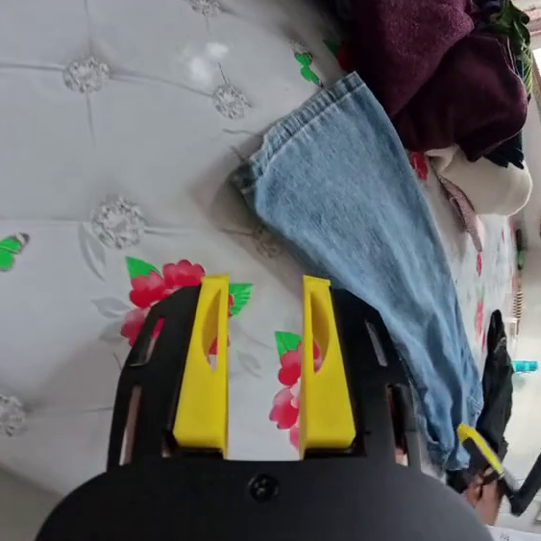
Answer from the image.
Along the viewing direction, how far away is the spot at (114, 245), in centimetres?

14.7 centimetres.

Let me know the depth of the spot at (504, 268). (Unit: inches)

About 42.2 inches.

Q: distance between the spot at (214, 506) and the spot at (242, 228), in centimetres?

Around 17.9 centimetres.

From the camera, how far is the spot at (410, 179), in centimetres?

It's about 32.7 centimetres away.

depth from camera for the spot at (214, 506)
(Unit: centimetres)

Close to 4.1 centimetres.

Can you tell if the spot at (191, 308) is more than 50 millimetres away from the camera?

yes

